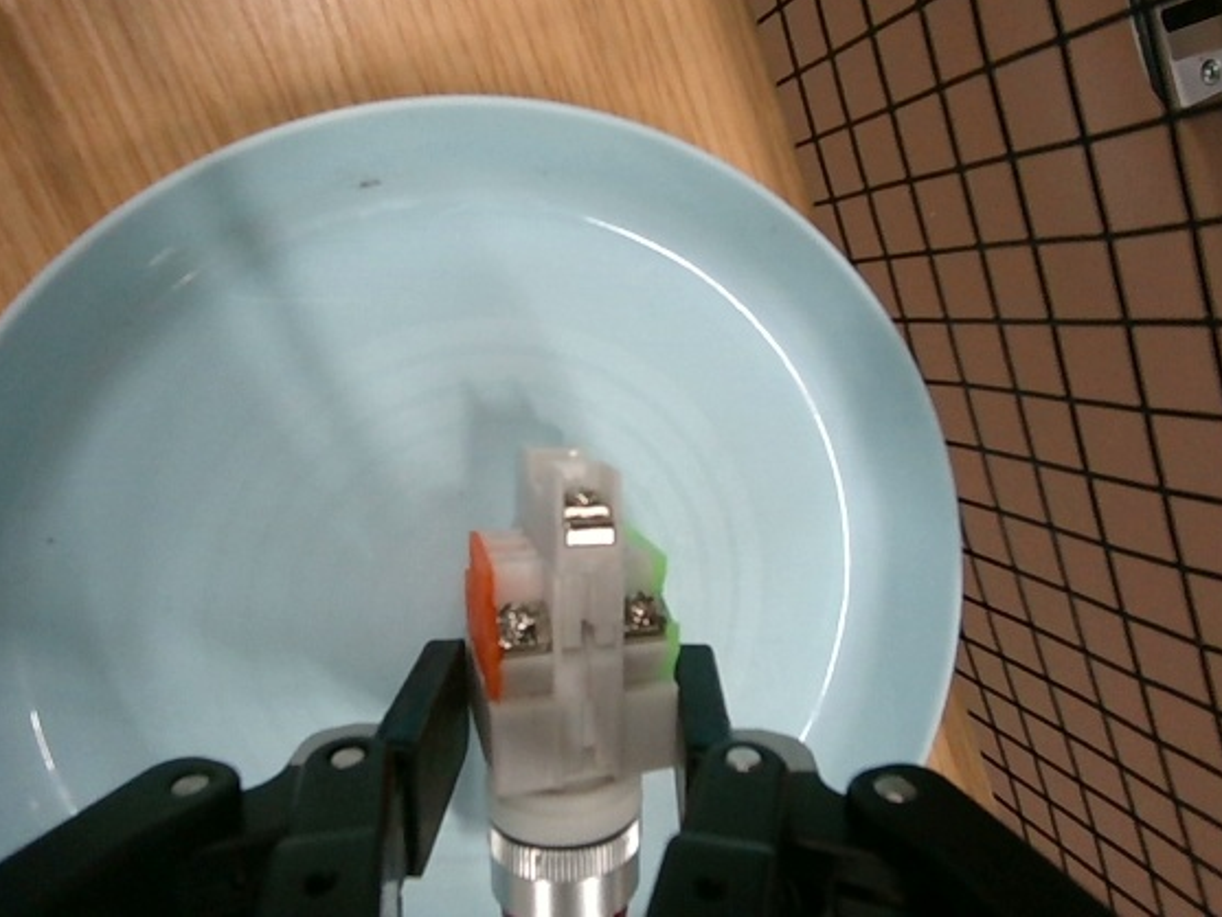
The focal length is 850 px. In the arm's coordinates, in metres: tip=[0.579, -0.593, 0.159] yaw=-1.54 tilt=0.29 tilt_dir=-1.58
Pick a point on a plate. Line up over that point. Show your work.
Plate: pixel (211, 466)
Going straight down, the gripper lands at: (567, 721)
Gap right in the picture ≈ -0.060 m
Gap up in the picture ≈ 0.054 m
Picture right, in the arm's axes = (cos(yaw), sin(yaw)) = (cos(-1.54), sin(-1.54)) = (0.031, -1.000)
Picture up, in the arm's axes = (-sin(yaw), cos(yaw)) = (1.000, 0.031)
Move = gap right × picture right + gap up × picture up = -0.060 × (0.031, -1.000) + 0.054 × (1.000, 0.031) = (0.052, 0.062) m
New position = tip + move = (0.579, -0.593) + (0.052, 0.062) = (0.631, -0.531) m
Length of the move = √(0.052² + 0.062²) = 0.081 m
Lined up already (within 0.02 m)? 0.081 ≥ 0.02, so no
